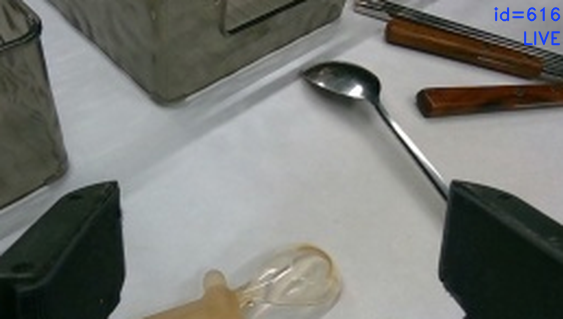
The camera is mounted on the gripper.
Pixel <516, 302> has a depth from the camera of 8.1 centimetres.
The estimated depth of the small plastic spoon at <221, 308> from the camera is 16.8 centimetres.
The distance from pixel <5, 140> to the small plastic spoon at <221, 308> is 10.0 centimetres.
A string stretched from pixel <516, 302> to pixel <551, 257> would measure 1.2 centimetres.
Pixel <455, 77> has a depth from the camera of 30.2 centimetres.
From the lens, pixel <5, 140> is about 16.6 centimetres away.
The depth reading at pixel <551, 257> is 7.3 centimetres.
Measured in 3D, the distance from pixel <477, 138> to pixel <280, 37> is 12.4 centimetres.
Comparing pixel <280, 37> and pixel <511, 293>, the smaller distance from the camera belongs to pixel <511, 293>.
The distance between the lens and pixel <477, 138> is 26.9 centimetres.
